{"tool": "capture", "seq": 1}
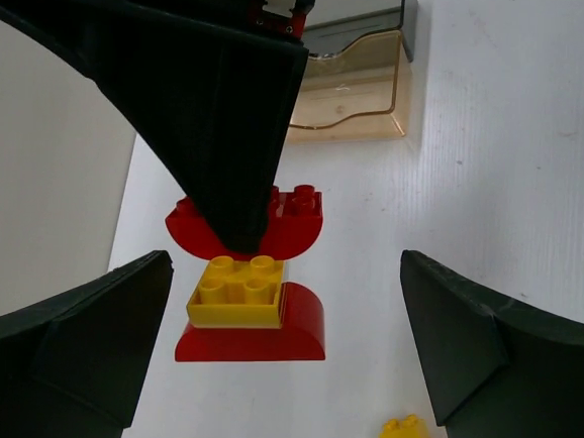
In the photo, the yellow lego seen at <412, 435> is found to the right of the gripper.
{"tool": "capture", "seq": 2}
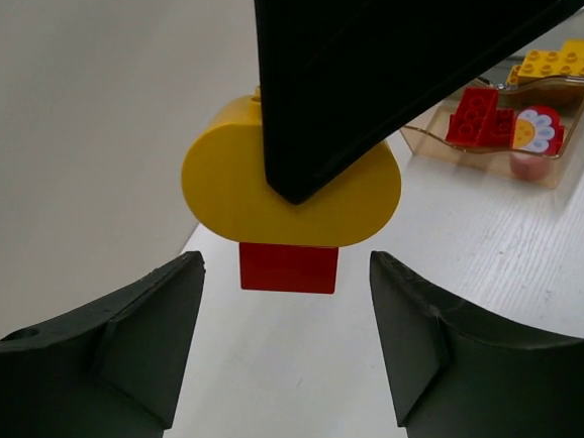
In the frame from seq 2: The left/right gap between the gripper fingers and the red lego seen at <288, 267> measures 0.2 centimetres to the right.
